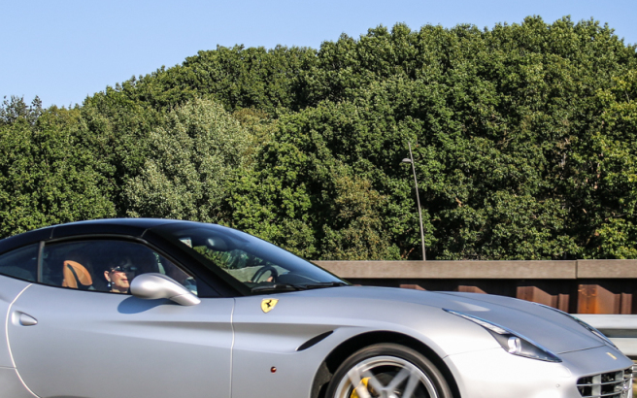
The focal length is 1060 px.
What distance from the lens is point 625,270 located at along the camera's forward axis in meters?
11.6

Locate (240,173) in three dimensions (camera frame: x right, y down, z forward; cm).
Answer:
(-487, -160, 6589)

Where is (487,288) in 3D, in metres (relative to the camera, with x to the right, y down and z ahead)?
(1.92, 1.02, 12.17)

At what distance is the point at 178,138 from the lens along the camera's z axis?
6813 centimetres

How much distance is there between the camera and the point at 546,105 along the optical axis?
198 feet

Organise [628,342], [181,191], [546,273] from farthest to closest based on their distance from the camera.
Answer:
[181,191]
[546,273]
[628,342]

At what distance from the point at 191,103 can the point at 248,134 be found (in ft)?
14.8

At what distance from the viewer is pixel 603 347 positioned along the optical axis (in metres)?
5.62

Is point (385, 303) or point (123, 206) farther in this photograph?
point (123, 206)

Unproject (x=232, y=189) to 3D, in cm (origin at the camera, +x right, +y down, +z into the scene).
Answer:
(-533, -57, 6560)

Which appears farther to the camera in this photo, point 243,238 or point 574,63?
point 574,63

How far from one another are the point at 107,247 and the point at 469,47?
72.6 meters

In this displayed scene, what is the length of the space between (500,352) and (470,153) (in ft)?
172

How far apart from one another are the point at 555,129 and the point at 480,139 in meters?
4.08

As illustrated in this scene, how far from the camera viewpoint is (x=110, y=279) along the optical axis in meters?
5.95

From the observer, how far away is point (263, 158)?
65.7 meters

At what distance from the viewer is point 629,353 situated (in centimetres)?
780

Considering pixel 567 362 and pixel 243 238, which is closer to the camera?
pixel 567 362

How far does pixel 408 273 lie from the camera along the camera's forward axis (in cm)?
1225

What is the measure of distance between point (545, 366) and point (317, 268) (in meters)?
1.88

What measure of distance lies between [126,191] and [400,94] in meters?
19.6

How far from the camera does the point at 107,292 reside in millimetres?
5865

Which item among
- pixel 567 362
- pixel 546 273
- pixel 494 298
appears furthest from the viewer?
pixel 546 273
